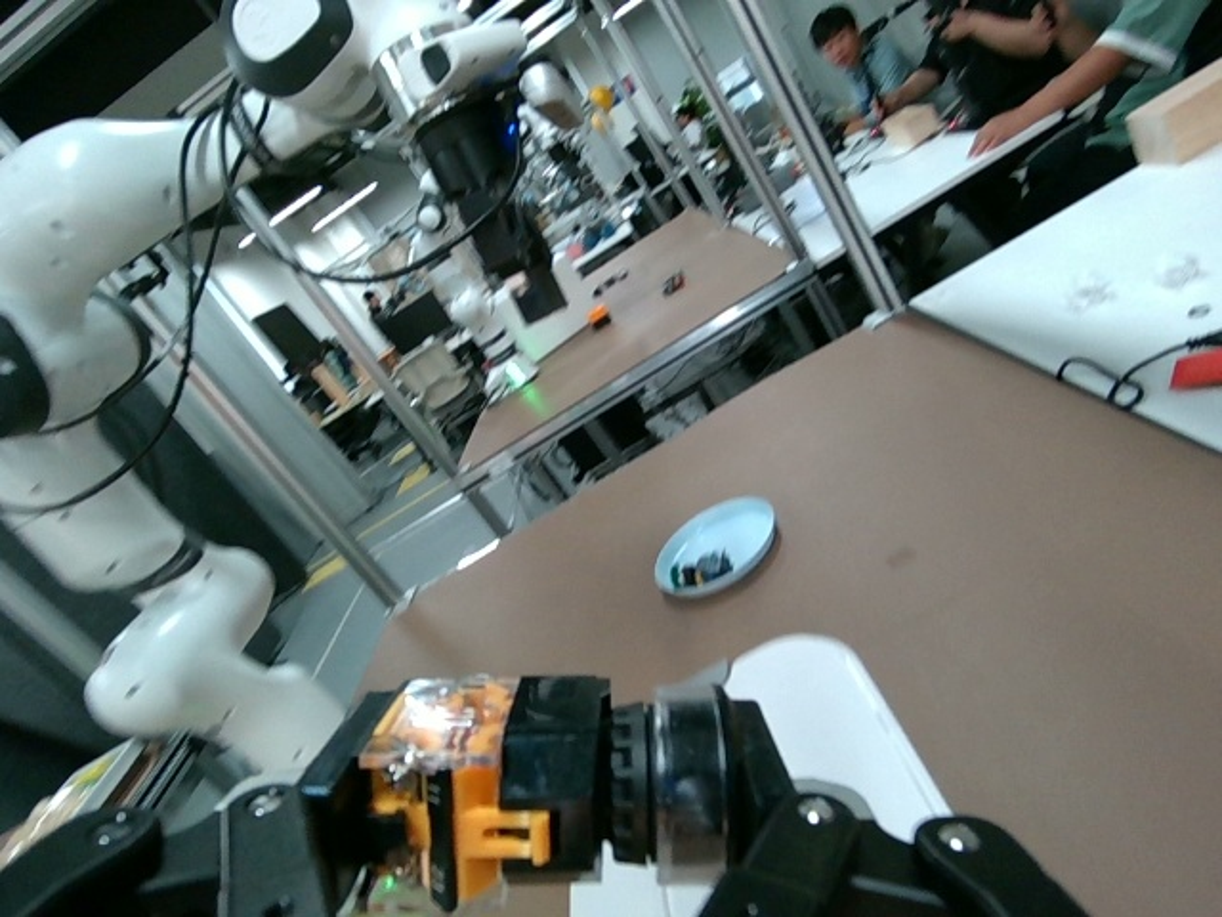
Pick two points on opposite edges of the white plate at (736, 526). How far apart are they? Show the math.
True size: about 18.9 cm
Opposite edges: (662, 589), (772, 506)
Size in the image = sqrt((772 - 662)^2 + (589 - 506)^2) = 138 px
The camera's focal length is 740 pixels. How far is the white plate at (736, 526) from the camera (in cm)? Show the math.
Depth = focal length * true size / size in the image = 740 * 18.9 / 138 = 101.3 cm
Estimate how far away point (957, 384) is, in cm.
104.2
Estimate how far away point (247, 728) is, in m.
0.803
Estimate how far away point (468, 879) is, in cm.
12.0
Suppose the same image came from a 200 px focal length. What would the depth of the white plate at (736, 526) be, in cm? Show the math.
Depth = focal length * true size / size in the image = 200 * 18.9 / 138 = 27.4 cm
